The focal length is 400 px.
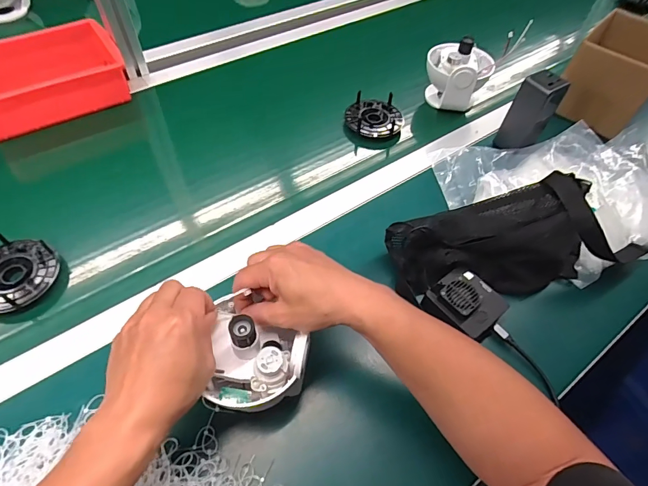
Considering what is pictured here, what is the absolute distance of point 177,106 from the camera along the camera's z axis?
32.65 inches

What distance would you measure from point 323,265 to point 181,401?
0.162m

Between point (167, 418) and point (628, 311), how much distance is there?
0.511 meters

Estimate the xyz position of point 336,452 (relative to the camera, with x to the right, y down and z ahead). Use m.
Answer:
(0.013, 0.216, 0.409)

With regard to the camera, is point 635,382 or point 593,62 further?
point 635,382

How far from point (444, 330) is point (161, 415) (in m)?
0.243

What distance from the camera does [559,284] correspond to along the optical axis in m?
0.523

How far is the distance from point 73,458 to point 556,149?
691mm

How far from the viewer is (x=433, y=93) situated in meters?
0.736

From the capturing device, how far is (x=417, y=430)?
1.444 ft

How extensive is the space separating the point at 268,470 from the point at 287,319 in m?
0.158

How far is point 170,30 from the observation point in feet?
3.435

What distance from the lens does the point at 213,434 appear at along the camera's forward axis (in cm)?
40.6

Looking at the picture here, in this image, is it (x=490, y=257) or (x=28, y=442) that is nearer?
(x=28, y=442)

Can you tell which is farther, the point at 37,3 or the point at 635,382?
the point at 37,3

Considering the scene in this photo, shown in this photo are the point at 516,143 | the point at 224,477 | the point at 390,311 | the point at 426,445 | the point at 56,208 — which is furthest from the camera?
the point at 56,208

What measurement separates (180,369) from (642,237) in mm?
590

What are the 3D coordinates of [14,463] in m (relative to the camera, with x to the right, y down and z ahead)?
(-0.290, 0.206, 0.373)

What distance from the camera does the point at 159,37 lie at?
1.046m

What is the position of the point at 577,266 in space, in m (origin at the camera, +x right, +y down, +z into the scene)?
(0.333, 0.031, 0.524)

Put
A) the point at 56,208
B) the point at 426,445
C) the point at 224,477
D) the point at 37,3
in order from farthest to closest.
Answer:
1. the point at 37,3
2. the point at 56,208
3. the point at 426,445
4. the point at 224,477

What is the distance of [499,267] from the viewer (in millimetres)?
491

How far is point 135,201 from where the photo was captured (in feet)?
2.940
